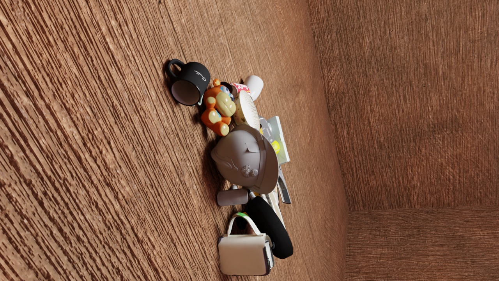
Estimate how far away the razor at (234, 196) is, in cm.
109.0
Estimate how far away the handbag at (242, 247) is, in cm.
101.5
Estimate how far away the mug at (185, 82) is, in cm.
89.7
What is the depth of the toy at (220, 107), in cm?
103.2
